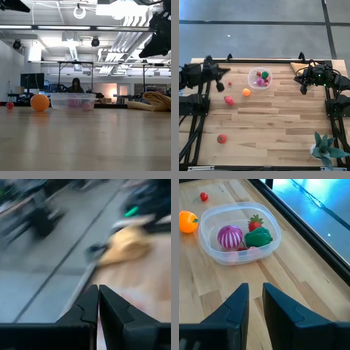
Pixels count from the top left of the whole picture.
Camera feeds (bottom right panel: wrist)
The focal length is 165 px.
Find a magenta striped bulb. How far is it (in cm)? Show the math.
Pixel: (229, 236)
Edge pixels: (221, 245), (238, 228)
Span in the image = √((238 - 221)² + (245 - 228)²) = 24 px
Actual span ≈ 5.3 cm
Distance from the camera = focal length · actual span / span in the image = 165 · 5.3 / 24 = 36.4 cm
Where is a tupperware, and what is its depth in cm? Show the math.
Pixel: (240, 234)
Edge pixels: (199, 239), (279, 226)
Span in the image = √((279 - 199)² + (239 - 226)²) = 81 px
Actual span ≈ 17.7 cm
Distance from the camera = focal length · actual span / span in the image = 165 · 17.7 / 81 = 36.1 cm
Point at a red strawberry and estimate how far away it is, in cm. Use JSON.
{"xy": [254, 222], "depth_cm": 38.6}
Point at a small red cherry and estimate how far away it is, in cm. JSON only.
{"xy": [203, 196], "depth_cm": 49.9}
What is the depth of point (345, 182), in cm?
248.4
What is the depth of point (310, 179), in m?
2.55
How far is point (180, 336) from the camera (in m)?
0.04
